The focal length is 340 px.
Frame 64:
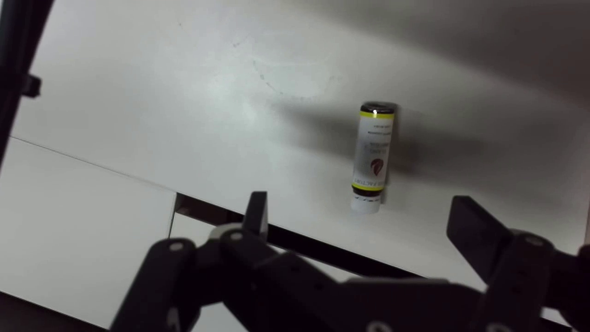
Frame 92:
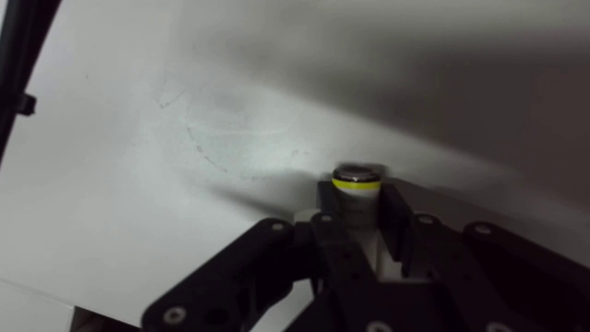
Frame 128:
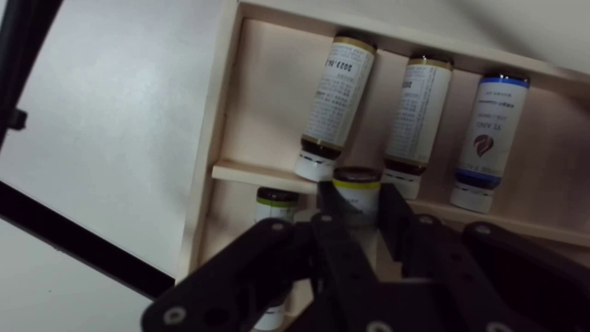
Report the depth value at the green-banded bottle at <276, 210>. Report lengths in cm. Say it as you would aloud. eighteen centimetres
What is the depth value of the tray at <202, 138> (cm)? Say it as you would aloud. seventeen centimetres
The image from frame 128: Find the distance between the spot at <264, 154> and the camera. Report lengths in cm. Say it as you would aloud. nineteen centimetres
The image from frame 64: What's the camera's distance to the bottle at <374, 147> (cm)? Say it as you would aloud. twenty-four centimetres
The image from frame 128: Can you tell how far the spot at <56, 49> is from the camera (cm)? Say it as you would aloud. eighteen centimetres
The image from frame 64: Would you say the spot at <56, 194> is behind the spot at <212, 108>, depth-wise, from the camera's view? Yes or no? yes
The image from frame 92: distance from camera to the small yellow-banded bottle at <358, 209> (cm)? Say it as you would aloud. sixteen centimetres
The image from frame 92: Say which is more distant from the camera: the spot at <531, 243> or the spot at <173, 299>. the spot at <531, 243>
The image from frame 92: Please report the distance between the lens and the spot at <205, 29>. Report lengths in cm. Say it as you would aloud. eighteen centimetres
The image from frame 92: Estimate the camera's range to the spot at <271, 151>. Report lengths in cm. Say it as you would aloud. eighteen centimetres
